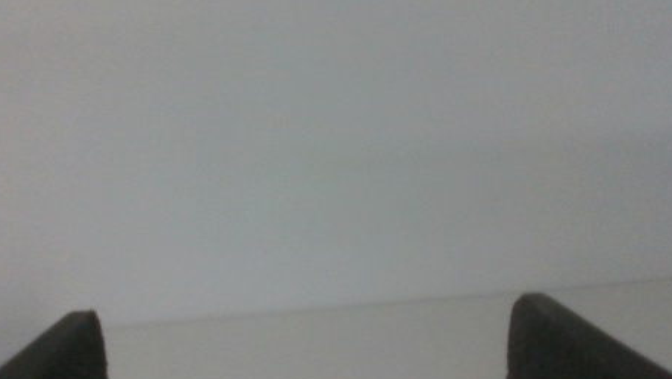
between the surface at (435,65) and the surface at (482,282) which is further from camera
=> It's the surface at (482,282).
Work out how far the surface at (632,127) is from the camera's viewpoint.
=> Somewhere near 663 millimeters.
If you stretched a string from the surface at (479,235) straight to the surface at (476,19), how long would it be?
=> Approximately 215 millimeters.
Measure how far the surface at (435,65) and the surface at (428,185) are from each other.
=> About 118 millimeters.
Depth to the surface at (479,235), please.
=> About 689 millimeters.
How far off is the surface at (476,19) from whoever took this picture?
=> Approximately 607 millimeters.
Give me the depth of the surface at (154,233).
=> 647 millimeters, roughly.
Need depth of the surface at (428,185) from the camera.
=> Maybe 662 millimeters.
